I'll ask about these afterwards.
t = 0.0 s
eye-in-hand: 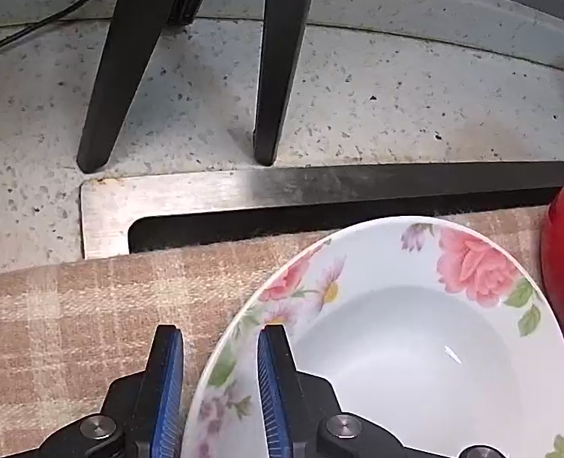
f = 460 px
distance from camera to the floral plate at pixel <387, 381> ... 18 cm.
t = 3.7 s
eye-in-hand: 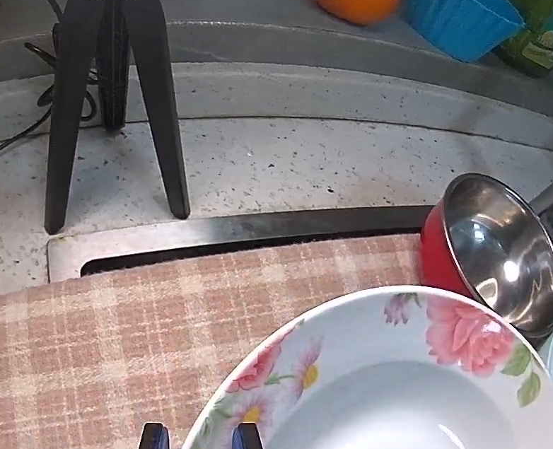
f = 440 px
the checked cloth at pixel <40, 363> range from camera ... 18 cm.
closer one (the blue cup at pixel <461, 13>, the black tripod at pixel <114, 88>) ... The black tripod.
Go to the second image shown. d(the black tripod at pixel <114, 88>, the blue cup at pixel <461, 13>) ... 28 cm.
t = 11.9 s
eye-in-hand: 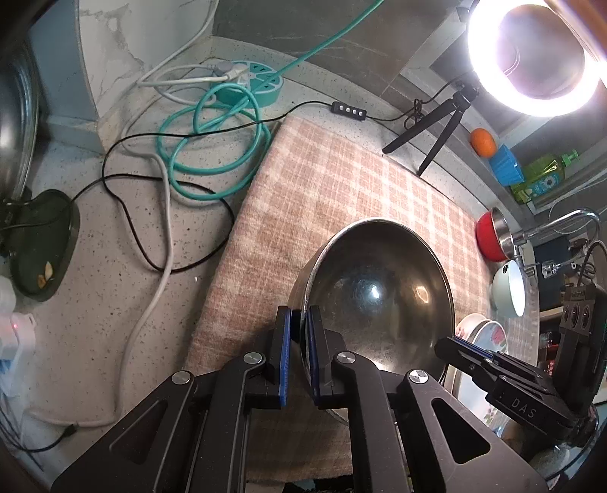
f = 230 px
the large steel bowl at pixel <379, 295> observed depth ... 18 cm.
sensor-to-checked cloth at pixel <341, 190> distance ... 26 cm.
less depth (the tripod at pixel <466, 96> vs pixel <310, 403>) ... Pixel <310, 403>.
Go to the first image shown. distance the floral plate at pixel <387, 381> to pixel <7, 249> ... 17 cm.
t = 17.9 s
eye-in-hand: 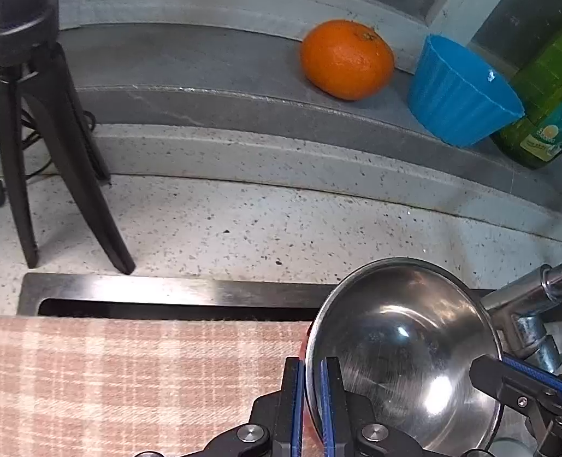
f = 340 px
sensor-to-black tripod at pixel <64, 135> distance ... 13 cm.
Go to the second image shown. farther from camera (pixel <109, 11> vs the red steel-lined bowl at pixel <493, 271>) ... The red steel-lined bowl at pixel <493, 271>.
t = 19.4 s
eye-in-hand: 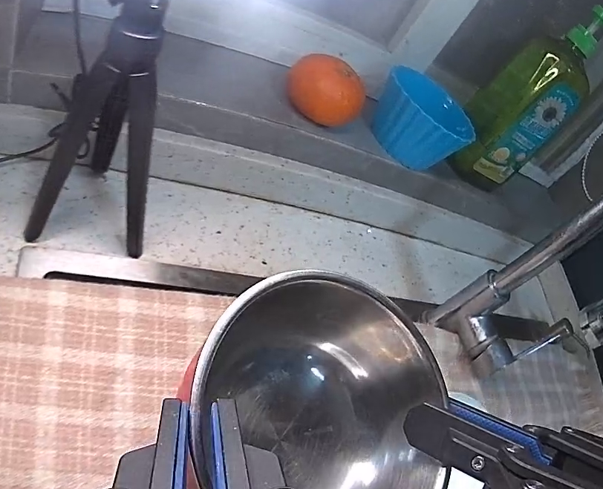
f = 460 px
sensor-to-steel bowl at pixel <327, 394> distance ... 17 cm.
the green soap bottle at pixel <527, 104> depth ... 45 cm.
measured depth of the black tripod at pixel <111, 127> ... 31 cm.
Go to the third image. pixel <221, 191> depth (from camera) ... 25 cm.
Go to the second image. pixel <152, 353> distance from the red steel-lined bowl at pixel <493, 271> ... 23 cm.
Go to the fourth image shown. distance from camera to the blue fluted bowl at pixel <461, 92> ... 23 cm.
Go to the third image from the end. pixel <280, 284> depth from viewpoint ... 21 cm.
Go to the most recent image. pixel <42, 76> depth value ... 30 cm.
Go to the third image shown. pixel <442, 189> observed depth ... 42 cm.
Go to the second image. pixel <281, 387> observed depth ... 13 cm.
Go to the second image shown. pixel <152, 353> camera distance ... 20 cm.
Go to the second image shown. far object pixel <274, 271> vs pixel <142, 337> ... Pixel <274, 271>.
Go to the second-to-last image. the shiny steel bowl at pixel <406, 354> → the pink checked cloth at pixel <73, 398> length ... 19 cm.
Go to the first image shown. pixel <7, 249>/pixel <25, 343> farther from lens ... Pixel <7, 249>.
